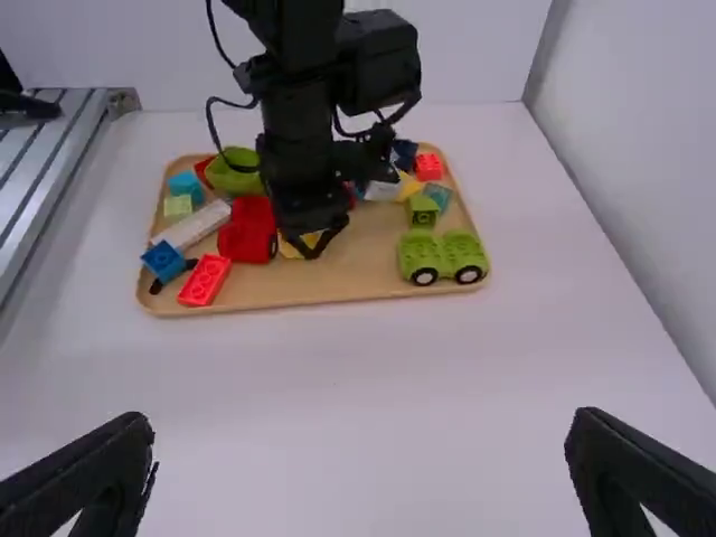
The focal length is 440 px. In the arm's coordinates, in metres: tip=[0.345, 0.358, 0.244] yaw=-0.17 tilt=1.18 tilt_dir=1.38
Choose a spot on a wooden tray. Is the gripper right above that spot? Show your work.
Wooden tray: at (356, 269)
Where the gripper would land: below the picture
Gap right in the picture: about 0.006 m
Gap up in the picture: about 0.294 m
Picture right, in the arm's axes = (cos(yaw), sin(yaw)) = (cos(-0.17), sin(-0.17)) = (0.986, -0.169)
Picture up, in the arm's axes = (-sin(yaw), cos(yaw)) = (0.169, 0.986)
Move = gap right * picture right + gap up * picture up = 0.006 * (0.986, -0.169) + 0.294 * (0.169, 0.986) = (0.056, 0.289) m
New position = tip + move = (0.345, 0.358) + (0.056, 0.289) = (0.401, 0.647) m
Length of the move = sqrt(0.056^2 + 0.289^2) = 0.294 m
Lined up (within 0.02 m)? 0.294 >= 0.02, so no
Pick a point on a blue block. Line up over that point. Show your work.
Blue block: at (162, 260)
Where the gripper would land: below the picture
Gap right in the picture: about -0.197 m
Gap up in the picture: about 0.280 m
Picture right, in the arm's axes = (cos(yaw), sin(yaw)) = (cos(-0.17), sin(-0.17)) = (0.986, -0.169)
Picture up, in the arm's axes = (-sin(yaw), cos(yaw)) = (0.169, 0.986)
Move = gap right * picture right + gap up * picture up = -0.197 * (0.986, -0.169) + 0.280 * (0.169, 0.986) = (-0.147, 0.309) m
New position = tip + move = (0.345, 0.358) + (-0.147, 0.309) = (0.198, 0.667) m
Length of the move = sqrt((-0.147)^2 + 0.309^2) = 0.342 m
Lined up before the move (within 0.02 m)? 0.342 >= 0.02, so no
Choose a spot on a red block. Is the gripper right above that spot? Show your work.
Red block: at (205, 282)
Where the gripper would land: below the picture
Gap right in the picture: about -0.150 m
Gap up in the picture: about 0.260 m
Picture right, in the arm's axes = (cos(yaw), sin(yaw)) = (cos(-0.17), sin(-0.17)) = (0.986, -0.169)
Picture up, in the arm's axes = (-sin(yaw), cos(yaw)) = (0.169, 0.986)
Move = gap right * picture right + gap up * picture up = -0.150 * (0.986, -0.169) + 0.260 * (0.169, 0.986) = (-0.104, 0.282) m
New position = tip + move = (0.345, 0.358) + (-0.104, 0.282) = (0.241, 0.640) m
Length of the move = sqrt((-0.104)^2 + 0.282^2) = 0.301 m
Lined up (within 0.02 m)? 0.301 >= 0.02, so no
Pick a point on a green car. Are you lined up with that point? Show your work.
Green car: at (429, 257)
Where the gripper would land: below the picture
Gap right in the picture: about 0.083 m
Gap up in the picture: about 0.288 m
Picture right, in the arm's axes = (cos(yaw), sin(yaw)) = (cos(-0.17), sin(-0.17)) = (0.986, -0.169)
Picture up, in the arm's axes = (-sin(yaw), cos(yaw)) = (0.169, 0.986)
Move = gap right * picture right + gap up * picture up = 0.083 * (0.986, -0.169) + 0.288 * (0.169, 0.986) = (0.131, 0.270) m
New position = tip + move = (0.345, 0.358) + (0.131, 0.270) = (0.476, 0.628) m
Length of the move = sqrt(0.131^2 + 0.270^2) = 0.300 m
Lined up (within 0.02 m)? 0.300 >= 0.02, so no
